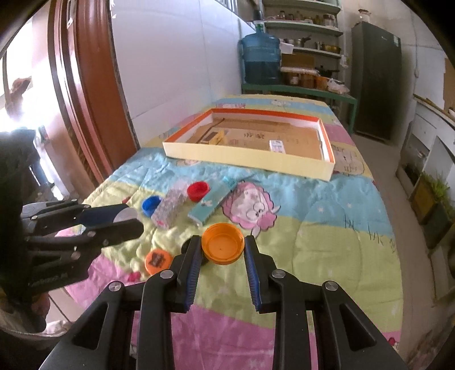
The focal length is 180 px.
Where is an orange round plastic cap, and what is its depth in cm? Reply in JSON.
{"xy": [223, 242], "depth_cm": 12.1}
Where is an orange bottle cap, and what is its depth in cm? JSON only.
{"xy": [158, 260], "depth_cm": 15.6}
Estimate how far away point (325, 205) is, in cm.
20.4
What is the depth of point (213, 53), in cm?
59.8
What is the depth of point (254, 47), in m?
0.85
